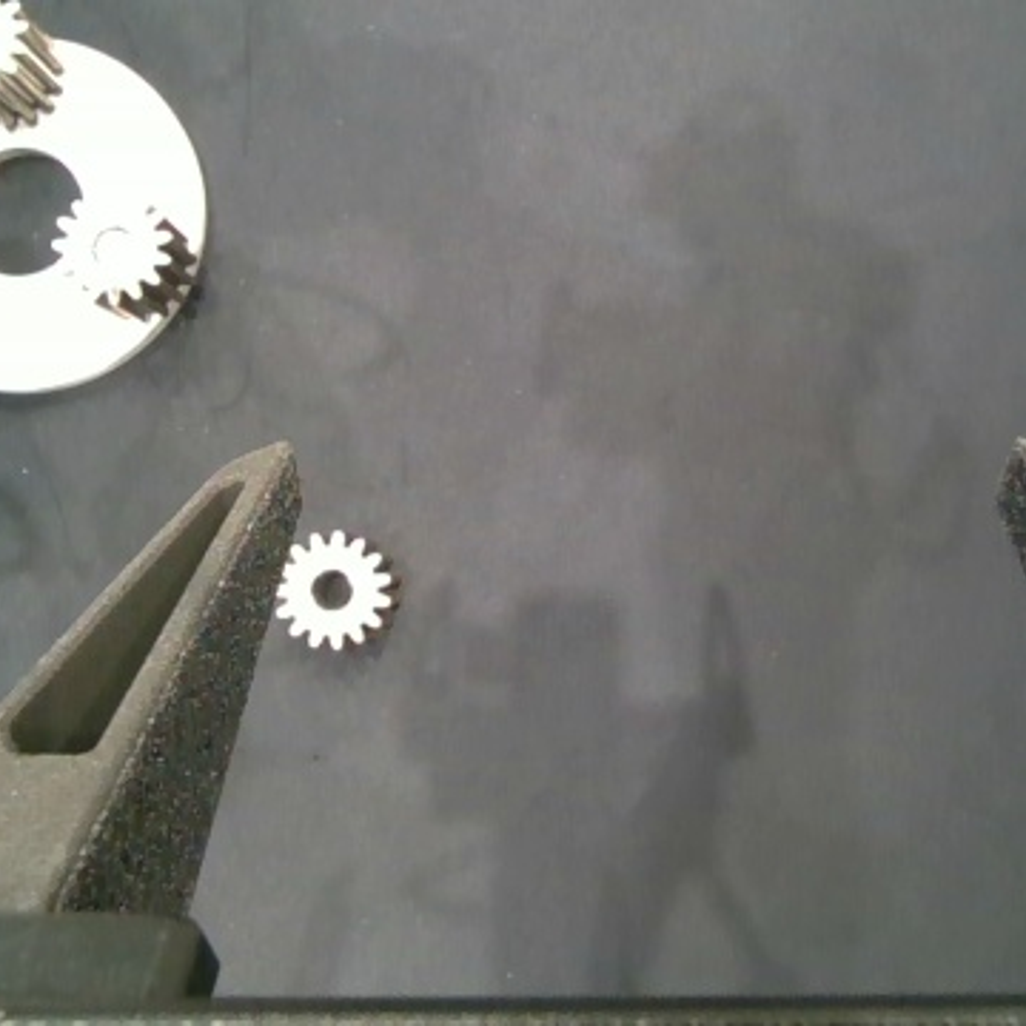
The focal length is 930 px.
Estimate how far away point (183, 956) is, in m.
0.063
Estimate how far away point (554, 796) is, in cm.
34.9
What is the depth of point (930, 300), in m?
0.362
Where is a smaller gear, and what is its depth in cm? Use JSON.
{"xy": [334, 597], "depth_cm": 34.1}
